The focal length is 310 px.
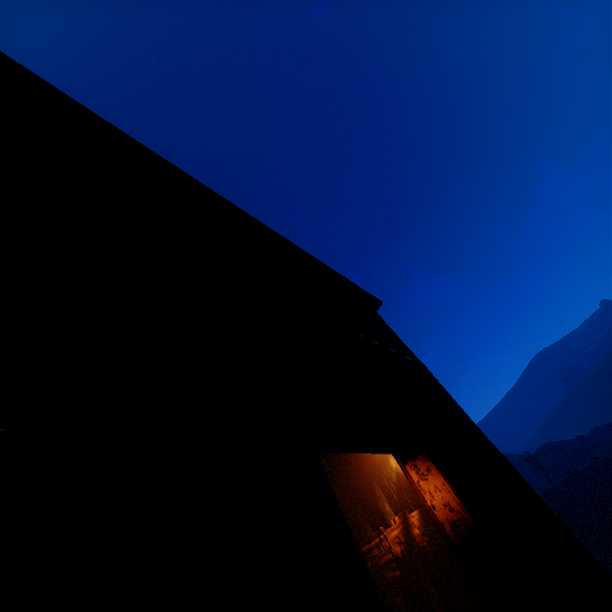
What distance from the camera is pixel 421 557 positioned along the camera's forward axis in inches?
205

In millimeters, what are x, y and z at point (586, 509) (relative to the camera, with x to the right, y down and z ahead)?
(18129, 13126, 19766)

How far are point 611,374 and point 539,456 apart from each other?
34.8 meters

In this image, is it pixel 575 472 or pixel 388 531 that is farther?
pixel 575 472

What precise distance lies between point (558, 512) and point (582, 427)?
56.8 meters

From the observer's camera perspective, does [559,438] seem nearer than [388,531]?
No

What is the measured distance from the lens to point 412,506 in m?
5.57

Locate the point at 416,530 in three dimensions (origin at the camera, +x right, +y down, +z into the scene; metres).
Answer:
(1.94, 3.94, 5.38)

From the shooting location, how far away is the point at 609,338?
75.8 m

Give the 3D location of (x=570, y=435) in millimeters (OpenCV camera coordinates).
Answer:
(54706, 26809, 63312)

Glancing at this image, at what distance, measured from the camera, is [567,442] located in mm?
36906

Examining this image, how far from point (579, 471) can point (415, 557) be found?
30.1m

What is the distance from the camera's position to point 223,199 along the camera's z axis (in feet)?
15.6

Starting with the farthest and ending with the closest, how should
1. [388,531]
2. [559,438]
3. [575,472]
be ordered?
[559,438], [575,472], [388,531]

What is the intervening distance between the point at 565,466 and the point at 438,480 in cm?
4598

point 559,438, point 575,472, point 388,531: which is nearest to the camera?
point 388,531

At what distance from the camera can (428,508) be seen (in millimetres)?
2627

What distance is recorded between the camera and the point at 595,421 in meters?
59.1

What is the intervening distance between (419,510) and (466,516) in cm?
368

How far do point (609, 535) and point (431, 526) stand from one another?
21.2 meters

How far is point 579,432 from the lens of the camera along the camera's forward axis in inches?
2416

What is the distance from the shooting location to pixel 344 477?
262 inches
